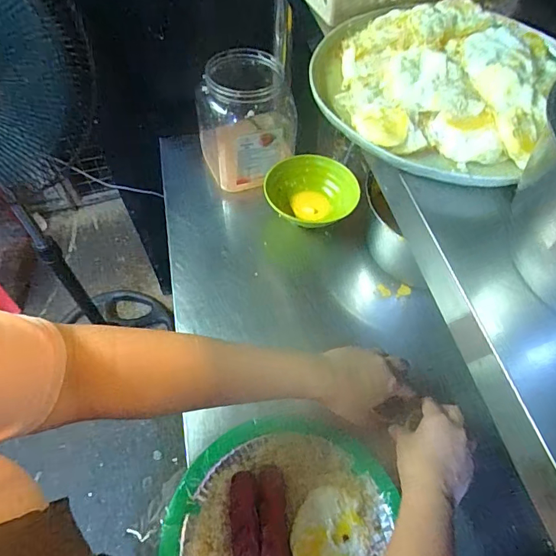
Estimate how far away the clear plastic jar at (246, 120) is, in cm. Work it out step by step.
Opposite edges: (246, 48), (246, 190)
Real span ≈ 23.0 cm
Span in pixels = 190 - 48 = 142 px
Focal length ≈ 430 px
Depth = focal length × real span / span in pixels = 430 × 23.0 / 142 = 69.6 cm
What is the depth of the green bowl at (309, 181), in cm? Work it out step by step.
Opposite edges: (263, 191), (361, 191)
Real span ≈ 15.7 cm
Span in pixels = 361 - 263 = 98 px
Depth = focal length × real span / span in pixels = 430 × 15.7 / 98 = 68.9 cm
